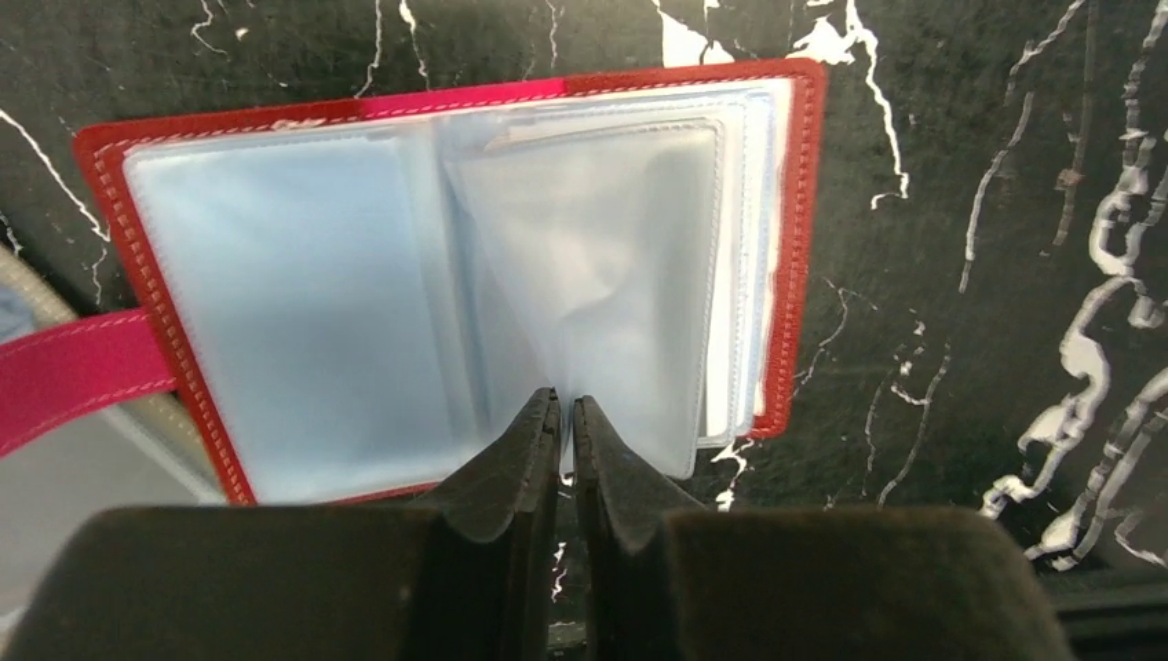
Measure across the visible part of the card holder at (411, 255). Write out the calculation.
Physical size ~ 15.9 cm
Opposite edges: (151, 313), (804, 263)
Size in the image = sqrt((804 - 151)**2 + (313 - 263)**2) = 655 px
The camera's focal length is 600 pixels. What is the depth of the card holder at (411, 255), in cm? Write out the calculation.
Depth = focal length * physical size / size in the image = 600 * 15.9 / 655 = 14.6 cm
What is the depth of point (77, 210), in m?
0.127
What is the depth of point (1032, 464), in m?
0.212
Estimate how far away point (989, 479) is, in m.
0.212
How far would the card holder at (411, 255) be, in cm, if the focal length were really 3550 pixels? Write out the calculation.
Depth = focal length * physical size / size in the image = 3550 * 15.9 / 655 = 86.2 cm
